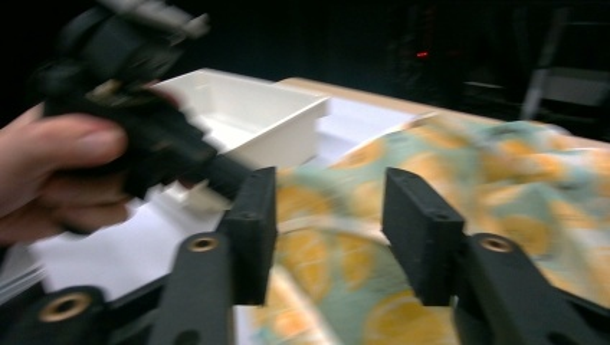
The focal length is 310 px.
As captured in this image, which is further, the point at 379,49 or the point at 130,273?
the point at 379,49

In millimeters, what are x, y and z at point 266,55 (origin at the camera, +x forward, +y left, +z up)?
(1599, 192, 599)

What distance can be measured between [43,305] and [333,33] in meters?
1.79

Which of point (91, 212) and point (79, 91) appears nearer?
point (79, 91)

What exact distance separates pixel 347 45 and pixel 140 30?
169.1 centimetres

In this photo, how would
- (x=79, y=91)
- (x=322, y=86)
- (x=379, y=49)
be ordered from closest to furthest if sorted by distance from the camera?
(x=79, y=91)
(x=322, y=86)
(x=379, y=49)

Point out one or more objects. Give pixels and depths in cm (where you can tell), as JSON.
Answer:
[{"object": "white tray", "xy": [288, 101], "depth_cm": 44.6}, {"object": "cloth bag", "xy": [504, 178]}]

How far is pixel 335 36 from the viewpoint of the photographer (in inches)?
65.88

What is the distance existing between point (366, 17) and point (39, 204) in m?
1.74

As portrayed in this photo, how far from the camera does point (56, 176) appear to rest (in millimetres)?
180

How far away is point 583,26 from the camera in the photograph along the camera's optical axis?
128.8cm

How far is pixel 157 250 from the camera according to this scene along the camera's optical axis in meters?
0.31

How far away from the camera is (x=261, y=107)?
48.8 cm

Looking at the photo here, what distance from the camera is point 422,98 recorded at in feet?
6.89

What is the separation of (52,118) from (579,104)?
73.40 inches

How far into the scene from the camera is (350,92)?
25.05 inches

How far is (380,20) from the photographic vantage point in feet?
5.40

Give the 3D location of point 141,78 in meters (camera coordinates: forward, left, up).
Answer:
(0.183, 0.095, 0.055)
